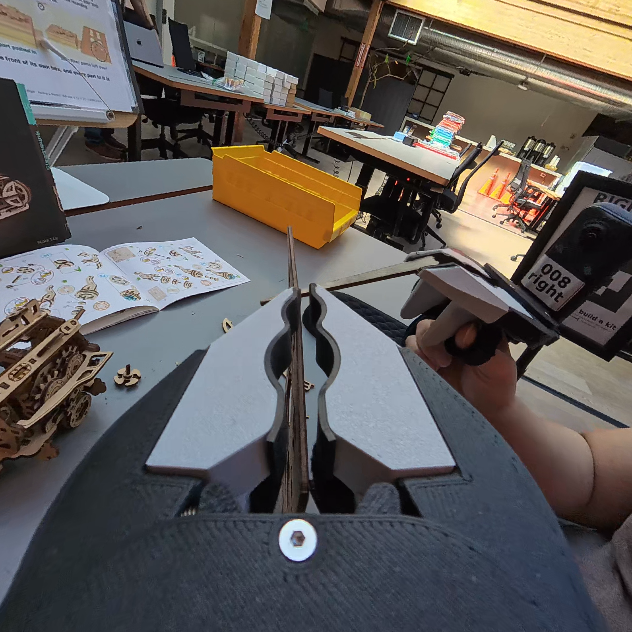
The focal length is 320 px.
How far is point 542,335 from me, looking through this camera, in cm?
21.4 cm

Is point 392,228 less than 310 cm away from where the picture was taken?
Yes

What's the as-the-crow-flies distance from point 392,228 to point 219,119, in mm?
2049 mm

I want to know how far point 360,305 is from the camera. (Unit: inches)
19.9 in

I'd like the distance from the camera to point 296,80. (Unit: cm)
327.6 cm

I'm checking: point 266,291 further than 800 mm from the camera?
No

